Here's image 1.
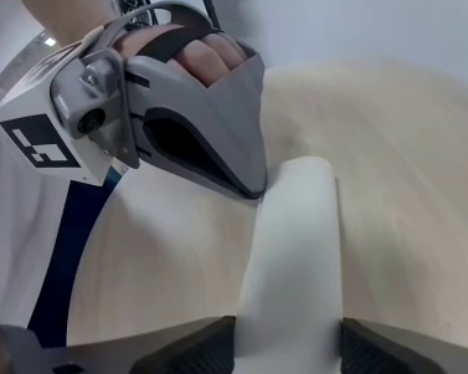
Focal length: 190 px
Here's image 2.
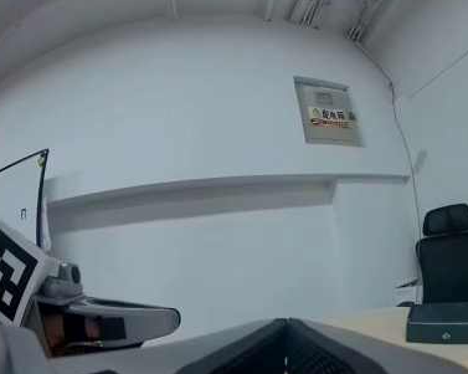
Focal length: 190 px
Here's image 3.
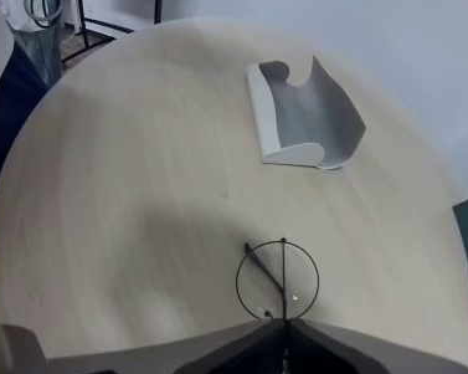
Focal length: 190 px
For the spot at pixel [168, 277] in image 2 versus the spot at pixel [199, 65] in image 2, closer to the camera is the spot at pixel [168, 277] in image 2.
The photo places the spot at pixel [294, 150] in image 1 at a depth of 8.0 in.
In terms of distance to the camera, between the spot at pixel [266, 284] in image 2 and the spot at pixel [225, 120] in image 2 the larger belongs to the spot at pixel [225, 120] in image 2.
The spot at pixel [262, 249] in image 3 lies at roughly 5.4 in from the camera.
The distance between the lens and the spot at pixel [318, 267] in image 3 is 5.2 in.
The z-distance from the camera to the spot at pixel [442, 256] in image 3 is 6.2 in.
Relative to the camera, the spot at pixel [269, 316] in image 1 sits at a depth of 3.3 in.
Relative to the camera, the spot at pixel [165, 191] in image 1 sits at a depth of 9.3 in.
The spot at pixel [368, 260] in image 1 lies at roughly 4.2 in from the camera.
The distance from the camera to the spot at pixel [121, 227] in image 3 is 5.3 in.
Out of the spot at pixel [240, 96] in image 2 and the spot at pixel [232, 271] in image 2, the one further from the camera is the spot at pixel [240, 96] in image 2.
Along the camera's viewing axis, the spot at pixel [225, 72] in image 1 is 4.7 in out.
